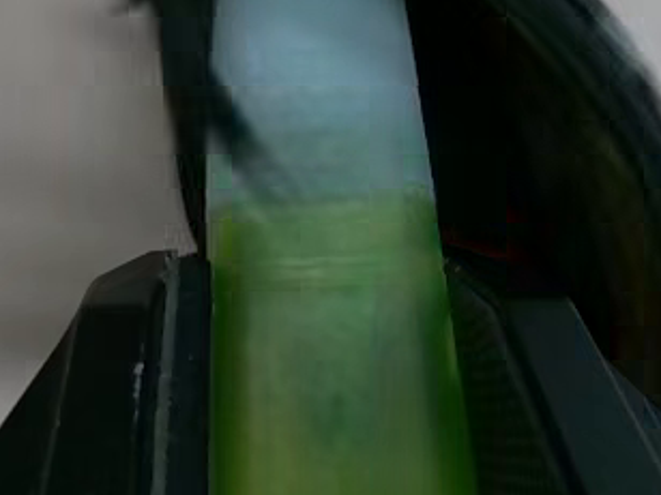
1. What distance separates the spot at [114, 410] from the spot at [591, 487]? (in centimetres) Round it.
4 centimetres
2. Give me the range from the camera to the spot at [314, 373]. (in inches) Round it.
3 inches
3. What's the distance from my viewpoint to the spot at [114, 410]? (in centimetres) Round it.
7 centimetres
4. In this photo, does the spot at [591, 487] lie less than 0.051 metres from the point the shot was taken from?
no
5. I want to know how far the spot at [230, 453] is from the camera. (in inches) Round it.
3 inches
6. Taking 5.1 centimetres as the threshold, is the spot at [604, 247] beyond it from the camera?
yes
